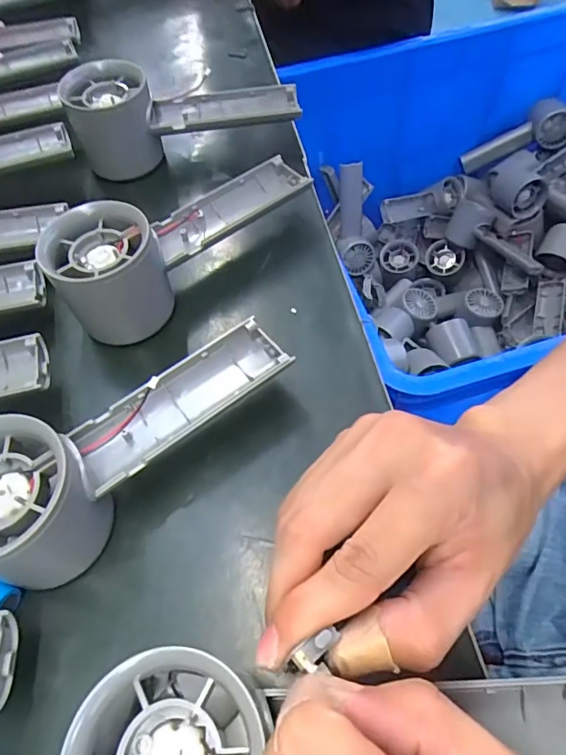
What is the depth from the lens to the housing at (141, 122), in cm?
35.0
